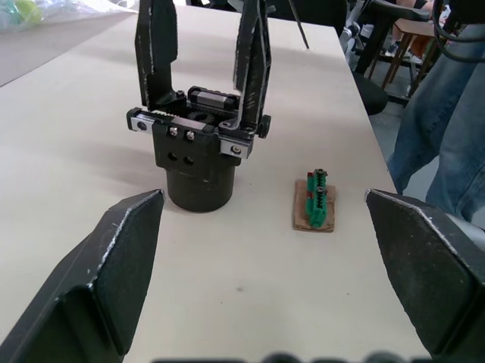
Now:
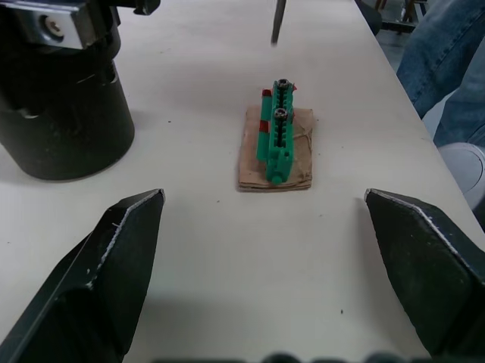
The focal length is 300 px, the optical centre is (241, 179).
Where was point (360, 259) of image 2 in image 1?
[358, 271]
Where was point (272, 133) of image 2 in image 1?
[315, 200]
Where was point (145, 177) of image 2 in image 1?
[242, 215]
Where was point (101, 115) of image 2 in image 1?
[226, 180]
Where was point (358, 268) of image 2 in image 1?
[357, 275]
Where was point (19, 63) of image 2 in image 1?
[211, 159]
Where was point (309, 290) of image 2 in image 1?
[332, 281]
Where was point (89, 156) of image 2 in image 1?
[214, 200]
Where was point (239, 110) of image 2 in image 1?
[291, 181]
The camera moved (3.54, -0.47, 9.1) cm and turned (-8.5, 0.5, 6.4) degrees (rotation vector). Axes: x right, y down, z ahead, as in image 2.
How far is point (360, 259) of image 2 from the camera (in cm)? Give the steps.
In image 1: (358, 271)
Lens distortion: small
Without the rotation = (358, 271) rotated by (8.5, -0.5, -6.4) degrees = (358, 211)
Parallax in y = 211 - 259 = -48 px
Pixels from centre = 211 - 179 = 32 px
Depth = (focal length · move down - pixels from centre · move ahead) / parallax = (300 · (-0.47) - 32 · 9.1) / (-48) = (-141 - 291.2) / (-48) = -432.2 / (-48) = 9.0 cm
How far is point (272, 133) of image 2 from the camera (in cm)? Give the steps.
In image 1: (315, 200)
Lens distortion: small
Without the rotation = (315, 200) rotated by (8.5, -0.5, -6.4) degrees = (312, 147)
Parallax in x = 312 - 272 = 40 px
Pixels from centre = 312 - 241 = 71 px
Depth = (focal length · move right - pixels from centre · move ahead) / parallax = (300 · 3.54 - 71 · 9.1) / 40 = (1062 - 646.1) / 40 = 415.9 / 40 = 10.4 cm
